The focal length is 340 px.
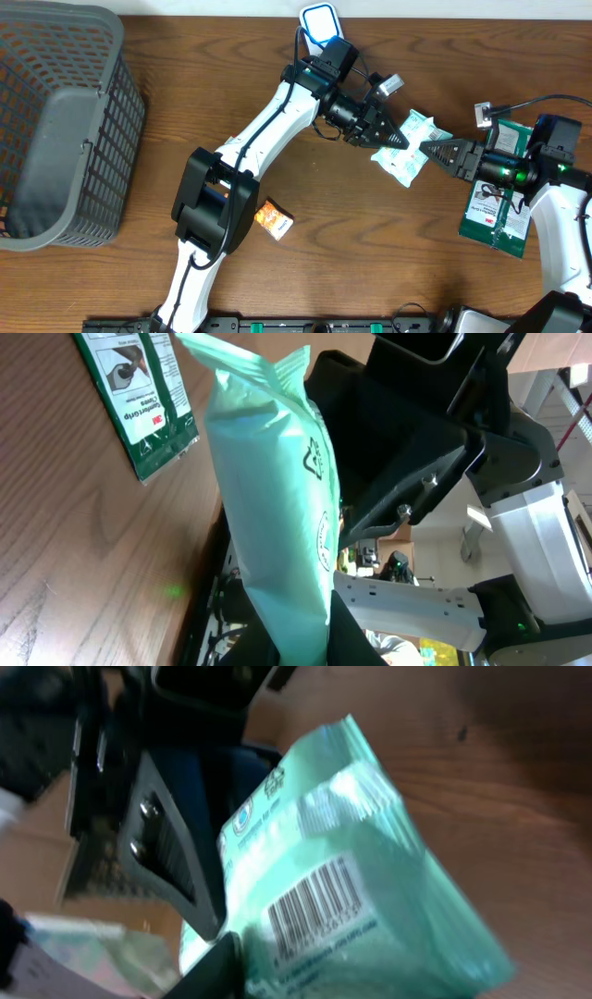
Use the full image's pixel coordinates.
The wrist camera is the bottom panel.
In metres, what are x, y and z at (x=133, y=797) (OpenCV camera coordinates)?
(-0.069, -0.015, 0.146)

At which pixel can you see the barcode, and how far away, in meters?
(315, 906), 0.072 meters

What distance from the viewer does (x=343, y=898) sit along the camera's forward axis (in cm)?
6.8

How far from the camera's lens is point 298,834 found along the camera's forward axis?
0.081m

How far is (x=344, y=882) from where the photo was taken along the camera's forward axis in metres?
0.069

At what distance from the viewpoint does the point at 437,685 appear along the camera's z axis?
367 millimetres

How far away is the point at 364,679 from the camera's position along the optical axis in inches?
19.37

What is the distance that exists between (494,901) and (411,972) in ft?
0.761

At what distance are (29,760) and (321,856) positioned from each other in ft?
0.672

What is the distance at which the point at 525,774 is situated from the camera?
26.1 cm

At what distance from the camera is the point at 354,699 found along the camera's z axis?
0.501m

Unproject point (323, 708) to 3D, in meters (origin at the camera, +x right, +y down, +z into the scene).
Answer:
(0.046, -0.208, 0.573)

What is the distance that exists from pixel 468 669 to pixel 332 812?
0.346 m

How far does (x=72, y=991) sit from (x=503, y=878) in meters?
0.469

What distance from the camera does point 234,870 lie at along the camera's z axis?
0.103m

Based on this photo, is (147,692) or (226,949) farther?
(147,692)

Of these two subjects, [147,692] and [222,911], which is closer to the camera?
[222,911]

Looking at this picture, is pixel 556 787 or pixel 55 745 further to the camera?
pixel 556 787
